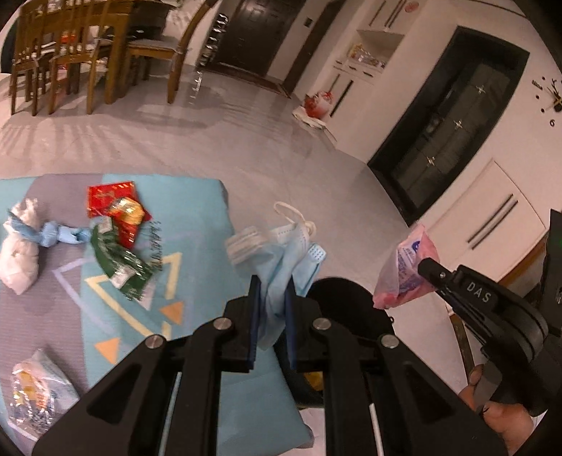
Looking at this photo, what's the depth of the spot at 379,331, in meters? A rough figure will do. 0.4 meters
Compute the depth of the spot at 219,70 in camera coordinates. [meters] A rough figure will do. 2.7 meters
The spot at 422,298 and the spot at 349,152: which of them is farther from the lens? the spot at 349,152
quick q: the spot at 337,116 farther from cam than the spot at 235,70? no
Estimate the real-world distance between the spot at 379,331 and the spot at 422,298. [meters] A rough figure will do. 1.1 meters
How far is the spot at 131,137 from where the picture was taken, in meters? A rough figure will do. 0.9 meters
